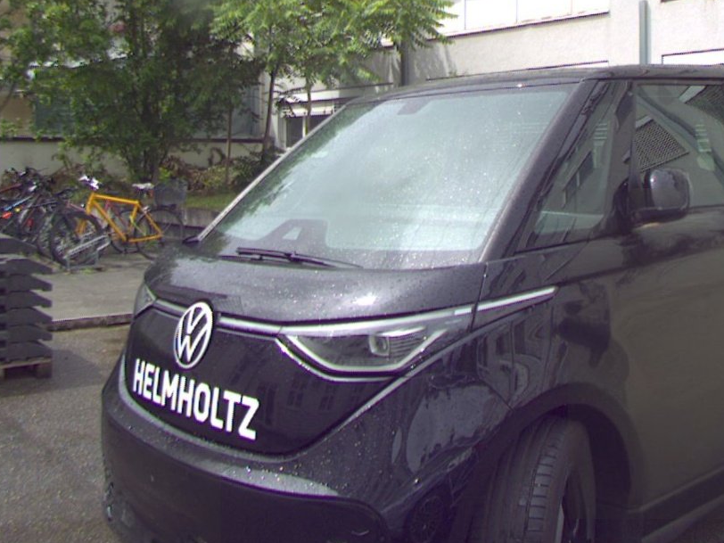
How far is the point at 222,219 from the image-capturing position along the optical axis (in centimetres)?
384

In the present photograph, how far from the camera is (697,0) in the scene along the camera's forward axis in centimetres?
1276

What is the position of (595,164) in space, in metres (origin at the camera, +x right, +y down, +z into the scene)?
(1.43, -0.63, 5.41)

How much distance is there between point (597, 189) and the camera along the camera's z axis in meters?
5.28

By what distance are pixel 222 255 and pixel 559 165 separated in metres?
1.34

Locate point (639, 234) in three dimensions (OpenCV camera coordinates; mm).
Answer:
(956, -125, 3060)

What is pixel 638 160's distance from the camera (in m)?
3.06

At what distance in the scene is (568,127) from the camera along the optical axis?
3037 mm

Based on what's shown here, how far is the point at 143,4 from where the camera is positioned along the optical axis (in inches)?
560

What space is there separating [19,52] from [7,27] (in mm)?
403

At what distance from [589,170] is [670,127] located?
146 centimetres

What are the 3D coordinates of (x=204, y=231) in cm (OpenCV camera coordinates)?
(-68, -17, 385)

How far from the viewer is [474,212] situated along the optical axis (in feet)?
15.7

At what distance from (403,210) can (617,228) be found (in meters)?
1.81

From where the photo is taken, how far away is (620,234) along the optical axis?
3009 mm

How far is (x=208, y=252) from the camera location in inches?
146
